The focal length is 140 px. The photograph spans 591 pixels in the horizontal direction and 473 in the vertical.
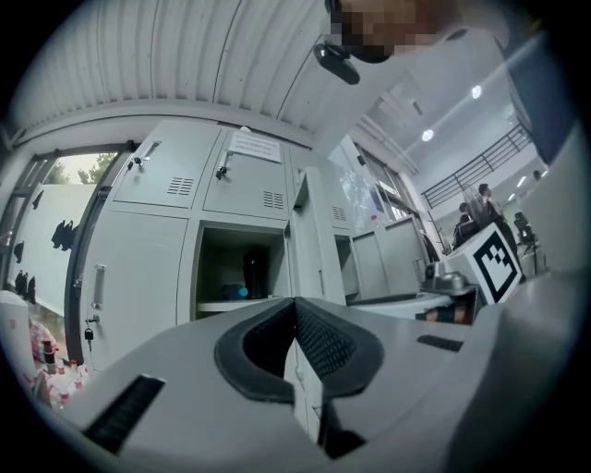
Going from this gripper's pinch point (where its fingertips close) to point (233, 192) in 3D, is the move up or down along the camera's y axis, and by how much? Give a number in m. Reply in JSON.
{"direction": "up", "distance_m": 0.173}

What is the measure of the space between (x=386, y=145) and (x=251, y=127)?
4.65 m

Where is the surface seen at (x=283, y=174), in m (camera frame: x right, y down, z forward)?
(-0.044, -0.225, 0.516)

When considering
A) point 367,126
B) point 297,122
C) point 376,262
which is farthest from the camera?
point 367,126

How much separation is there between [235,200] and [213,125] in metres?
0.42

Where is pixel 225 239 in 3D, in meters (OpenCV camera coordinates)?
(-0.237, 0.027, 0.452)

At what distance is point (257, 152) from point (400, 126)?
17.176ft

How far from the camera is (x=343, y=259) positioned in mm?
612

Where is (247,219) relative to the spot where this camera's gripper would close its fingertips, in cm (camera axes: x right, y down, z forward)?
(-14.2, -8.9, 27.1)

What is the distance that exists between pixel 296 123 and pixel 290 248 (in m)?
1.66

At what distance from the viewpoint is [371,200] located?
937 millimetres

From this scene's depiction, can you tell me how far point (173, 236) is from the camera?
0.27 m

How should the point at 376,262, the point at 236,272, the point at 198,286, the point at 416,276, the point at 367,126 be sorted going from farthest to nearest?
the point at 367,126, the point at 236,272, the point at 376,262, the point at 416,276, the point at 198,286

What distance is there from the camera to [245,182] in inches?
16.77

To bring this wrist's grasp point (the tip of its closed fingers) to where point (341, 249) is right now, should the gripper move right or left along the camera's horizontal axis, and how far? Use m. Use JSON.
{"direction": "right", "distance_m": 0.207}

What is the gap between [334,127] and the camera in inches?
48.75

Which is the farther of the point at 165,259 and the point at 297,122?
the point at 297,122

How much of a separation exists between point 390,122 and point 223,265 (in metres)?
5.29

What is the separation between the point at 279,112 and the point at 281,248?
157.7 centimetres

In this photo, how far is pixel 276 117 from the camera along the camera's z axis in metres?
1.30

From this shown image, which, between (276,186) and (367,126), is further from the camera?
(367,126)

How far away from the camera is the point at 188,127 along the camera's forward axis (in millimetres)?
407

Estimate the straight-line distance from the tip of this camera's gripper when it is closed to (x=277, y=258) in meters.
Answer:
0.39

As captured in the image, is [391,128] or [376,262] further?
[391,128]

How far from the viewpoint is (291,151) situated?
606mm

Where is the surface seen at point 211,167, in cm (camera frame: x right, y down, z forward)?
(-26.8, -20.9, 39.1)

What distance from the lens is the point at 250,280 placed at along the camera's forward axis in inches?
20.40
